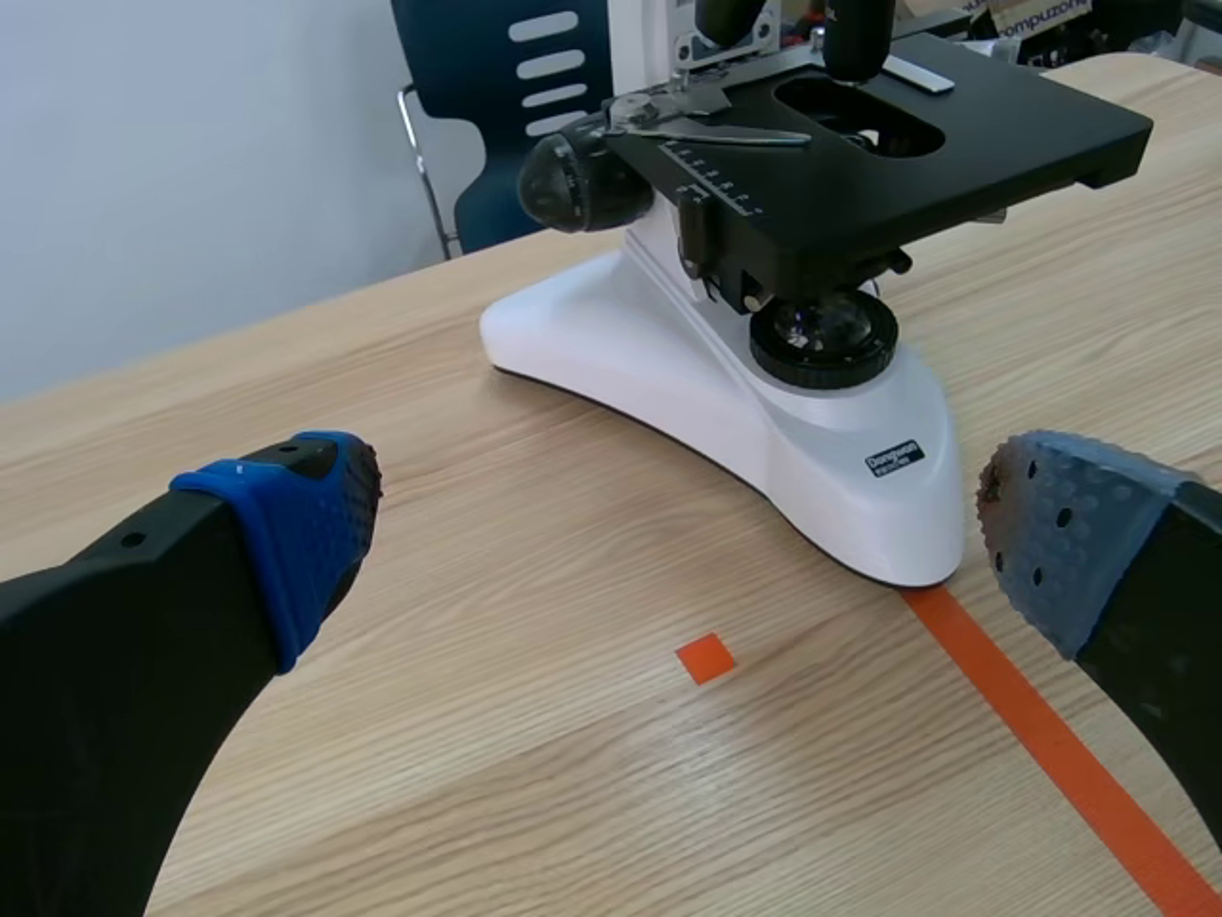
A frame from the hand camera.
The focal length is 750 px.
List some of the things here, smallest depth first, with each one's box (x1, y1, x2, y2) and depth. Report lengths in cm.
- white and black microscope: [481, 0, 1151, 586], 23.2 cm
- orange tape: [903, 588, 1222, 917], 25.9 cm
- orange tape: [676, 634, 735, 686], 32.3 cm
- dark blue chair: [391, 0, 613, 258], 120.9 cm

